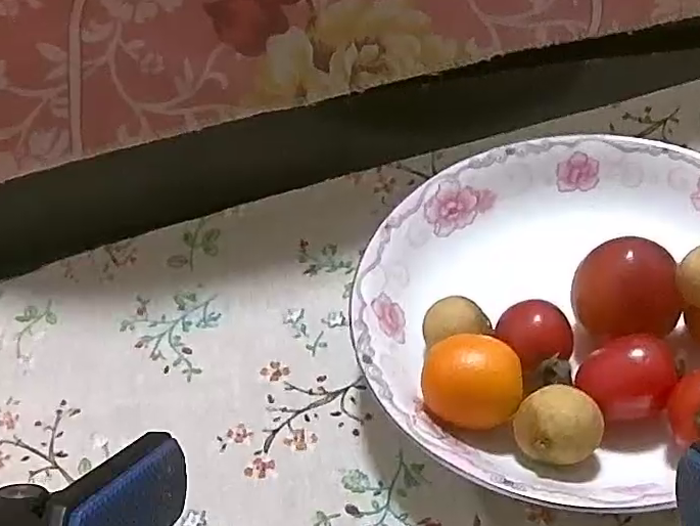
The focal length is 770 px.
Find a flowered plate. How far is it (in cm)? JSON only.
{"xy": [503, 227], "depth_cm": 32.9}
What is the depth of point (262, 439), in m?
0.275
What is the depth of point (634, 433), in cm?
25.2
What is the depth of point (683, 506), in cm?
13.5
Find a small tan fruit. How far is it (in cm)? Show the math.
Position in the image: (560, 421)
Opposite edges: (512, 425), (603, 425)
Span in pixels = 603 - 512 = 91 px
Physical span ~ 2.9 cm
Depth = focal length * physical span / span in pixels = 770 * 2.9 / 91 = 24.5 cm
